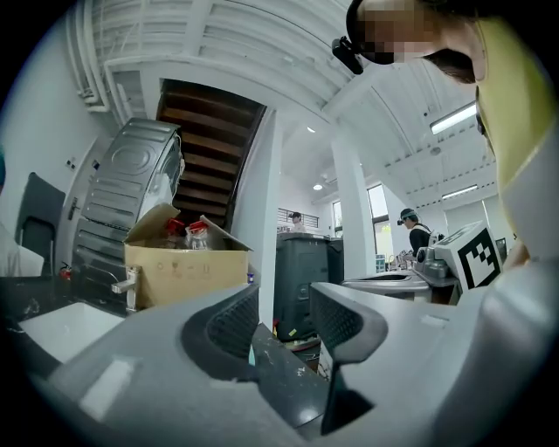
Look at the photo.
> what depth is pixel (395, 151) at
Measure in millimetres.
Maybe 1806 millimetres.
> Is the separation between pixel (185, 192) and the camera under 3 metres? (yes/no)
Yes
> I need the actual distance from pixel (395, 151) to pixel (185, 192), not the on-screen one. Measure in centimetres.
Around 374.2 centimetres.
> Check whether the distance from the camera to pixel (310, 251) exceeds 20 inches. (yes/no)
Yes
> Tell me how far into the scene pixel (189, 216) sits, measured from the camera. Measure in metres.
That's 2.193 metres.
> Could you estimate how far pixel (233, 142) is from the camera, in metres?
1.601 metres or so.
